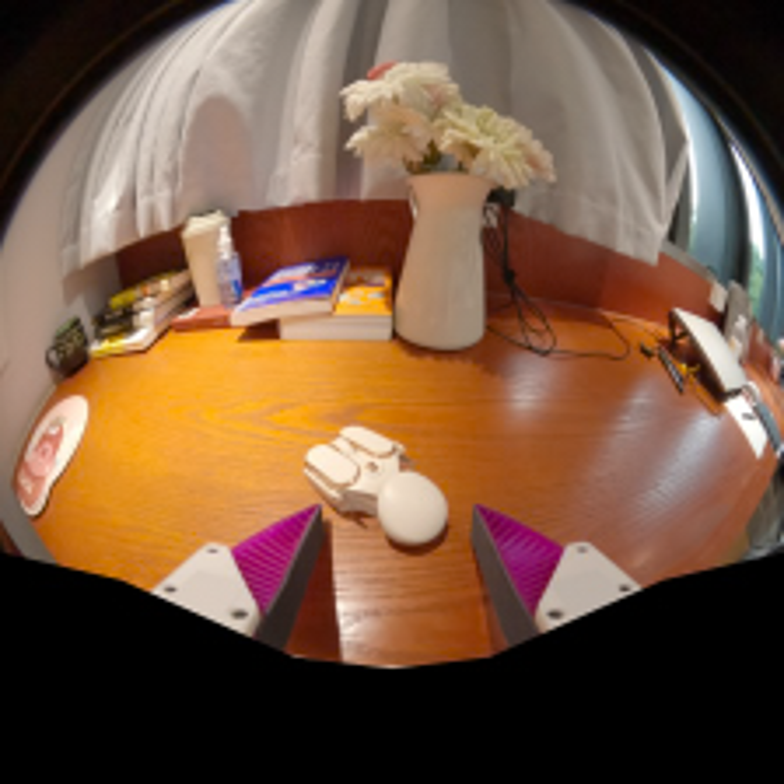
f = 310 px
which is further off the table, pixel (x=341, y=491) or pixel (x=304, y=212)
Pixel (x=304, y=212)
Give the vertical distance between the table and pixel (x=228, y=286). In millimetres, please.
65 millimeters
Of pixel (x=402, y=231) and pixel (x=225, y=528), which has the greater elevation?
Pixel (x=402, y=231)
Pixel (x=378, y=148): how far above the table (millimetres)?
243 millimeters
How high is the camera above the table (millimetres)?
193 millimeters
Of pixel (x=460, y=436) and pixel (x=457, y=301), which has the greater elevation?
Pixel (x=457, y=301)
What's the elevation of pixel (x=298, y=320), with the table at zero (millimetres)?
31 millimeters
